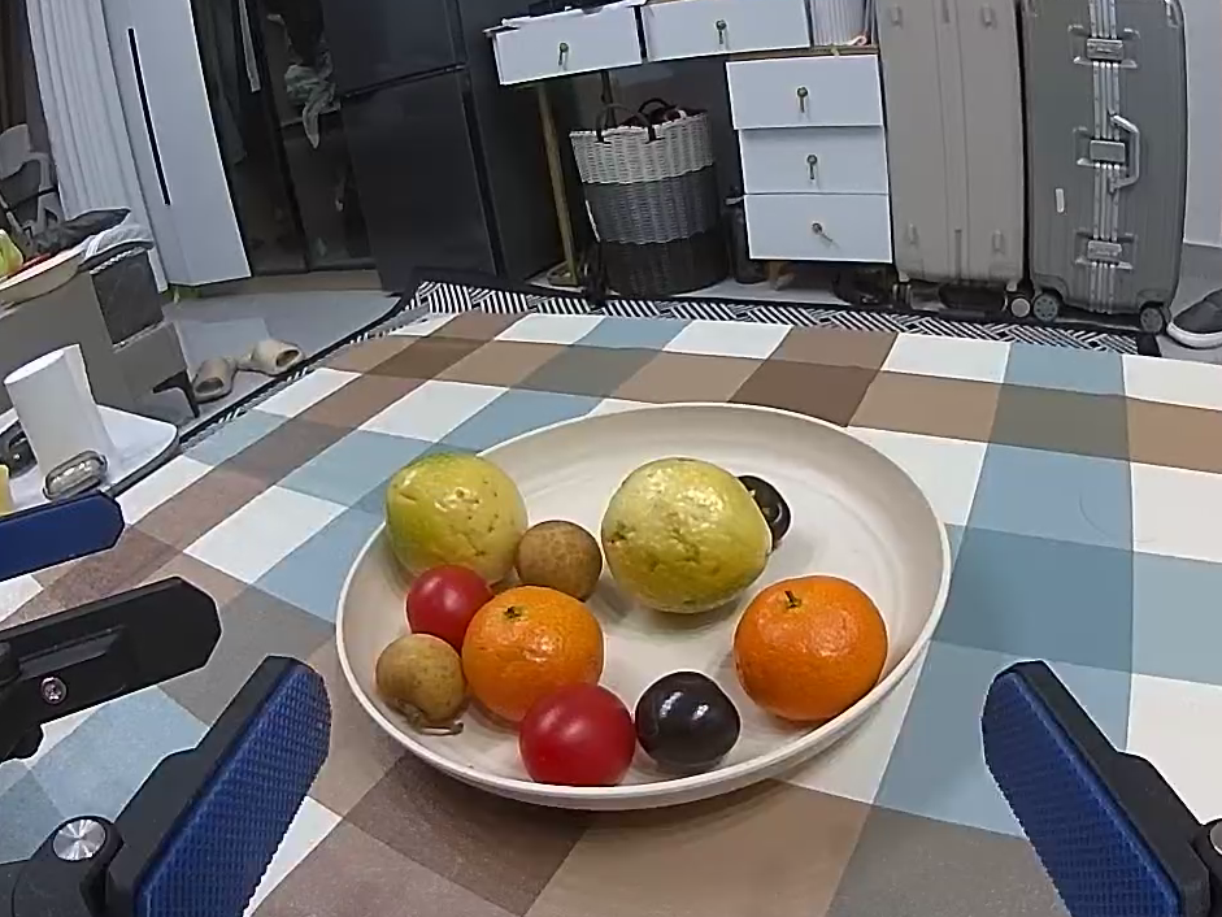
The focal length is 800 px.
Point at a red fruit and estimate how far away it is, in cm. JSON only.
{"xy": [579, 733], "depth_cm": 19.9}
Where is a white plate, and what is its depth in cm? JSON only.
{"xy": [868, 527], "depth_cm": 28.7}
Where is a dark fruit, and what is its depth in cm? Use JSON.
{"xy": [687, 721], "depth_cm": 20.2}
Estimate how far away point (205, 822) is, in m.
0.071
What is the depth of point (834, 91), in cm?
166.0
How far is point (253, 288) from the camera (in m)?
3.139
